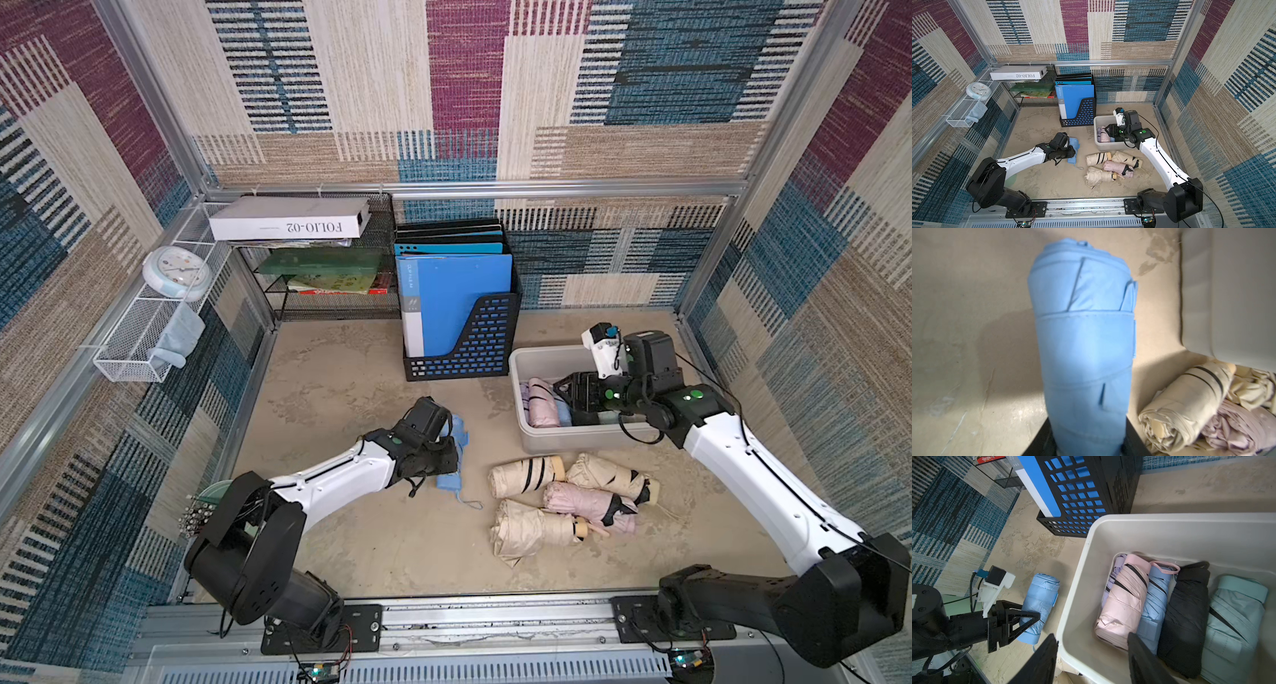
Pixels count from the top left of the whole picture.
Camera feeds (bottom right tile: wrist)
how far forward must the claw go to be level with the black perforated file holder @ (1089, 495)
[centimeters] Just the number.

21.0

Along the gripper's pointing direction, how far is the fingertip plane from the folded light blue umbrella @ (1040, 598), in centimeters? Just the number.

18.8

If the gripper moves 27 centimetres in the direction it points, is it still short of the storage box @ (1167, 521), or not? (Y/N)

N

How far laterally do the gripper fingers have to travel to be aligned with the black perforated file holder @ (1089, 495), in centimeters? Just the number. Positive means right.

-0.7

